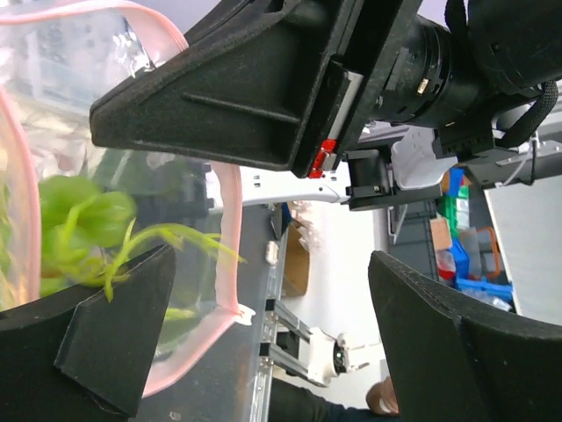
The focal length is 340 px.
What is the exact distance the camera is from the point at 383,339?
0.403ft

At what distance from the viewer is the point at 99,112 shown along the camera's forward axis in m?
0.12

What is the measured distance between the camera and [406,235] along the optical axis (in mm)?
2398

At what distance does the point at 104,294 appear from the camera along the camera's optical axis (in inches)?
3.62

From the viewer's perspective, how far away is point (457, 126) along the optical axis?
0.23m

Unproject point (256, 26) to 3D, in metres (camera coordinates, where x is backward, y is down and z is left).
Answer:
(-0.121, -0.067, 0.009)

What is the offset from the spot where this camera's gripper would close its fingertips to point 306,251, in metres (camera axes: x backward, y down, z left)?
(-2.539, 0.267, -0.183)

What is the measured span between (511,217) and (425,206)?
0.66 meters

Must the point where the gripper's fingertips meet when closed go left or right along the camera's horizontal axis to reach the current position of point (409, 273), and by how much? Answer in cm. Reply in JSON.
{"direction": "right", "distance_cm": 4.7}

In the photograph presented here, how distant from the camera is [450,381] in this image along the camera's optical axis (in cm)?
7.4

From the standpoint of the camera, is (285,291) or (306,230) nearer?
(285,291)

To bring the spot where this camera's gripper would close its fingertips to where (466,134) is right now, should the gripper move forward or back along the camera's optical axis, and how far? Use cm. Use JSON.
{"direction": "forward", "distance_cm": 7.7}

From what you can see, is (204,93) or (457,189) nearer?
(204,93)

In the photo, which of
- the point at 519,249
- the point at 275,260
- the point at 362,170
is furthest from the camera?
the point at 519,249

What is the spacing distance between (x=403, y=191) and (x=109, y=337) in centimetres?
43.1

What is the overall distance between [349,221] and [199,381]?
88.21 inches

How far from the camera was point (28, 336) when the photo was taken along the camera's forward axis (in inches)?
2.53

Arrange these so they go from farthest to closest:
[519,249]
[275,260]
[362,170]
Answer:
[519,249] > [275,260] > [362,170]

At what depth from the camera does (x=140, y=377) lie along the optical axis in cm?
11.5

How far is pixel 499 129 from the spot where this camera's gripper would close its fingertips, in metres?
0.18

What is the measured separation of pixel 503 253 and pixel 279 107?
8.892ft

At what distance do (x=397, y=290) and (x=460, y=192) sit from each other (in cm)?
276.3

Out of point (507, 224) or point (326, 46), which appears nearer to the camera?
point (326, 46)

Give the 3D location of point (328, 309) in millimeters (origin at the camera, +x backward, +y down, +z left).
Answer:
(-2409, 657, -318)

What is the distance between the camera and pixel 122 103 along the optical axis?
121 mm

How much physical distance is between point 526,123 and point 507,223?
8.893 feet

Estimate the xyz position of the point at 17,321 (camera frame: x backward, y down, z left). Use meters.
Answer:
(-0.069, 0.022, 0.054)
